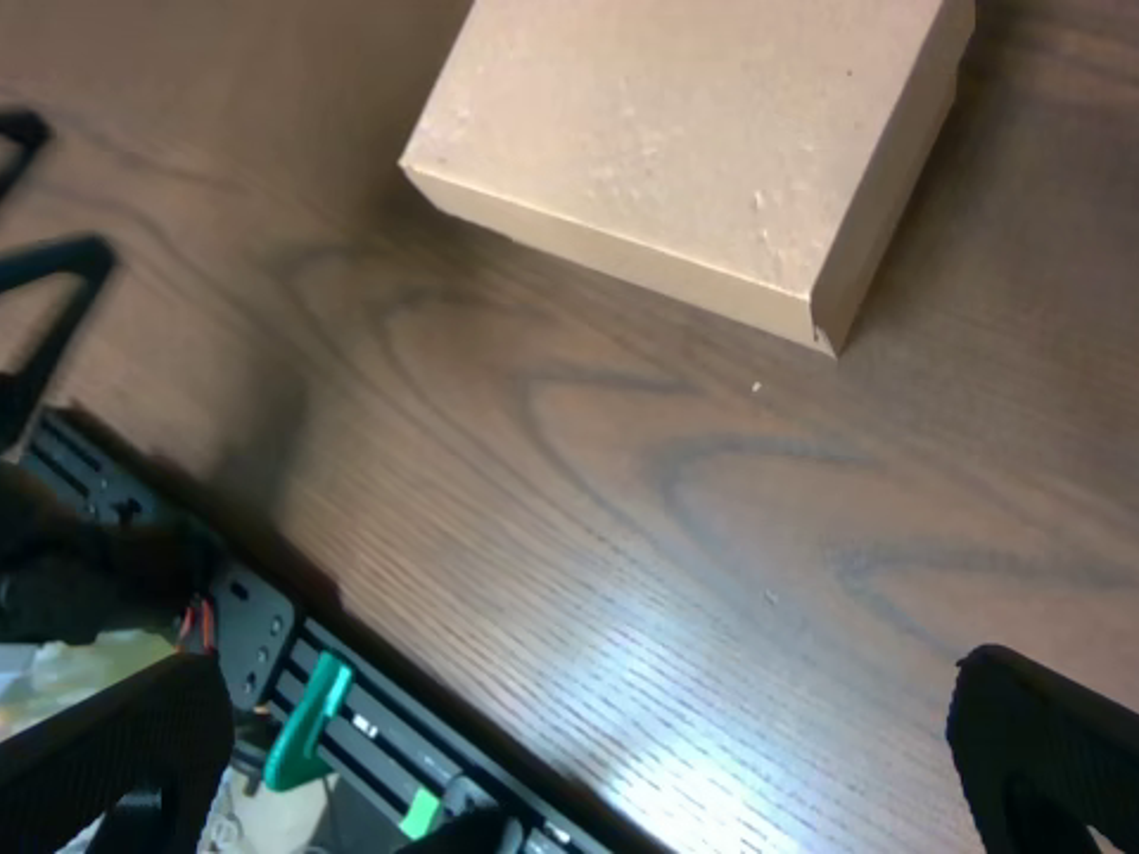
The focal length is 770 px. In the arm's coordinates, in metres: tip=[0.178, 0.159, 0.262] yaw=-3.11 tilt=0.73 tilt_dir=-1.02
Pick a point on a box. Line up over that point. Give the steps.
Box: at (679, 138)
Where the gripper would land: (835, 612)
Offset right in the picture ~ -0.035 m
Offset up in the picture ~ 0.178 m
Picture right, in the arm's axes = (cos(yaw), sin(yaw)) = (cos(-3.11), sin(-3.11)) = (-1.000, -0.032)
Picture up, in the arm's axes = (-sin(yaw), cos(yaw)) = (0.032, -1.000)
Move = offset right * picture right + offset up * picture up = -0.035 * (-1.000, -0.032) + 0.178 * (0.032, -1.000) = (0.041, -0.177) m
Goal = tip + move = (0.178, 0.159) + (0.041, -0.177) = (0.219, -0.018) m
Length of the move = sqrt(0.041**2 + (-0.177)**2) = 0.182 m
Lined up before moving (within 0.02 m)? 0.182 >= 0.02, so no
